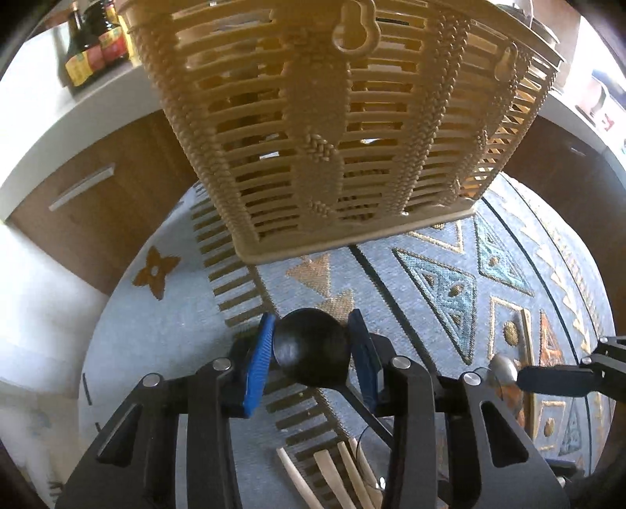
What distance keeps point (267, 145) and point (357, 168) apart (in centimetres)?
3.9

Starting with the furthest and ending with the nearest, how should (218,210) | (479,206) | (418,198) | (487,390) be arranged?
(479,206), (418,198), (218,210), (487,390)

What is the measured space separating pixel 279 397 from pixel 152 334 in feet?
0.29

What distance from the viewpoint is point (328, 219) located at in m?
0.12

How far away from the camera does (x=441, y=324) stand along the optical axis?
0.407 feet

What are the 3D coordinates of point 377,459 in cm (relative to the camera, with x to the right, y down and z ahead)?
(3.4, 10.6, 9.2)

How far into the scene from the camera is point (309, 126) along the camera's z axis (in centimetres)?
7.2

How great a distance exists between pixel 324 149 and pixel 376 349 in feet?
0.26

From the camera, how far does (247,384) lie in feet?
0.23

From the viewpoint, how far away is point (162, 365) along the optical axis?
0.12m

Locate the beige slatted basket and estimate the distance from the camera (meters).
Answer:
(333, 129), 0.074 meters

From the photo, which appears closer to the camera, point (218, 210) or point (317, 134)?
point (317, 134)

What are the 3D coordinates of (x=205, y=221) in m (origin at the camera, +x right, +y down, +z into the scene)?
(-0.077, -0.027, 0.160)

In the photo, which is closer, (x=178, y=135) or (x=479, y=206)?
(x=178, y=135)

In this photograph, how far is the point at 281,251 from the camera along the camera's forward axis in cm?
14.2

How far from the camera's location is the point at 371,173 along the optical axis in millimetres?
100

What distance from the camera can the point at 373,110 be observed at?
0.229 ft

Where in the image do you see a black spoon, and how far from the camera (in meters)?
(309, 349), 0.108 meters

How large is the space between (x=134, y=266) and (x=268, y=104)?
158 mm
